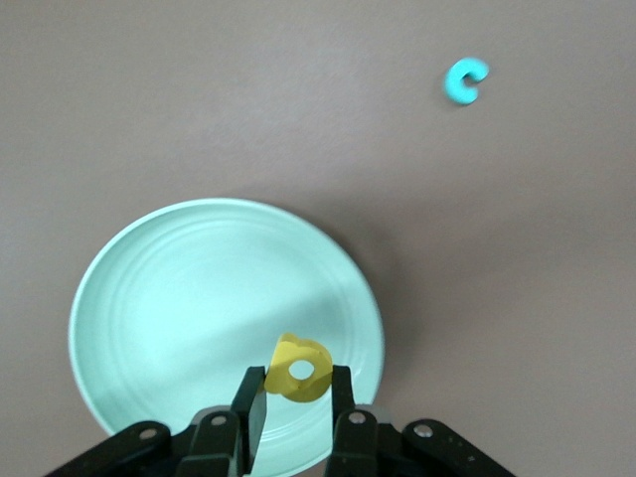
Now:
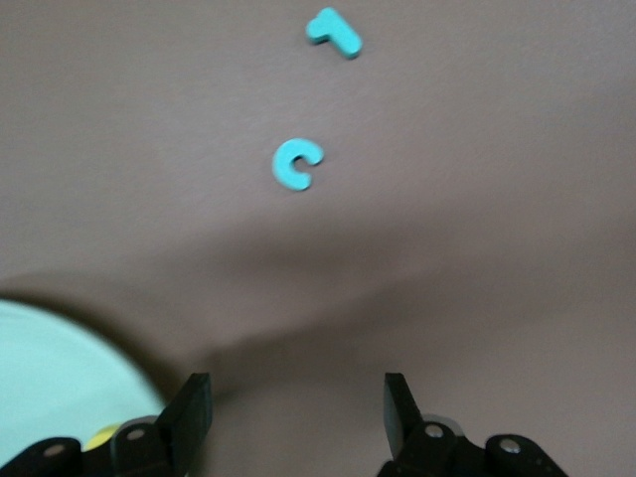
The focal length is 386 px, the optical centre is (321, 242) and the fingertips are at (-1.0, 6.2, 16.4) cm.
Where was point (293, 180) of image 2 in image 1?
[463, 95]
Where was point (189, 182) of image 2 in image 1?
[379, 99]
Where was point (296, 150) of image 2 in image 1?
[466, 68]
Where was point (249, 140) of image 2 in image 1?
[426, 61]
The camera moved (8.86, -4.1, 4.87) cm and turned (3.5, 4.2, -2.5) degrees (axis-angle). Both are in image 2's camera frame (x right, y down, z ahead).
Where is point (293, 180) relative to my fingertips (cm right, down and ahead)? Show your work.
Match in image 1: (463, 95)
Lens distortion: small
With the camera's turn undone = (463, 95) rotated by (-3.5, -4.2, 2.5) degrees = (435, 130)
Shift in x = 435 − 293 = 142 px
Pixels from centre = 435 − 321 = 114 px
Depth = (focal length × move right − pixels from centre × move ahead) / shift = (386 × 8.86 − 114 × 4.87) / 142 = (3419.96 − 555.18) / 142 = 2864.78 / 142 = 20.2 cm
Right of the camera = (x − centre x) × depth / focal length = (293 − 321) × 20.2 / 386 = -1.5 cm
Down from the camera = (y − centre y) × depth / focal length = (180 − 242) × 20.2 / 386 = -3.2 cm
Offset = (right, down, depth) − fingertips = (-1.5, -3.2, 20.2) − (-1.0, 6.2, 16.4) = (-0.5, -9.4, 3.8) cm
Would closing now pinch that exact spot? no
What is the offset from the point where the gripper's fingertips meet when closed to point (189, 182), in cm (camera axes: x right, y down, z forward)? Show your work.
Match in image 1: (379, 99)
Lens distortion: small
With the camera's turn undone = (379, 99) rotated by (-3.5, -4.2, 2.5) degrees = (355, 128)
Shift in x = 355 − 189 = 166 px
Pixels from centre = 355 − 321 = 34 px
Depth = (focal length × move right − pixels from centre × move ahead) / shift = (386 × 8.86 − 34 × 4.87) / 166 = (3419.96 − 165.58) / 166 = 3254.38 / 166 = 19.6 cm
Right of the camera = (x − centre x) × depth / focal length = (189 − 321) × 19.6 / 386 = -6.7 cm
Down from the camera = (y − centre y) × depth / focal length = (182 − 242) × 19.6 / 386 = -3.0 cm
Offset = (right, down, depth) − fingertips = (-6.7, -3.0, 19.6) − (-1.0, 6.2, 16.4) = (-5.7, -9.2, 3.2) cm
Would closing now pinch that exact spot? no
